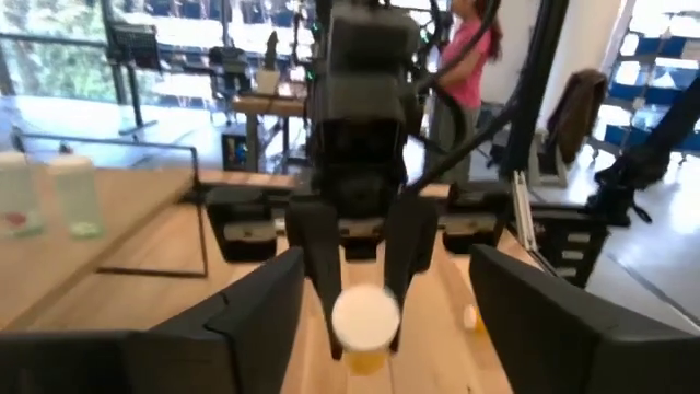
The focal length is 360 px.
Question: In a left-right flipped copy of this picture, which side would the white cap at (x=365, y=316) be on relative to the bottle at (x=20, y=212), right or left?
Answer: Left

Question: If you subtract the horizontal image position of the bottle at (x=20, y=212) from that of the white cap at (x=365, y=316), measured from the left edge, is the result positive?
Answer: Yes

Question: If the camera fired its flash, would the white cap at (x=365, y=316) catch less of that light than the bottle at (x=20, y=212)?
Answer: No

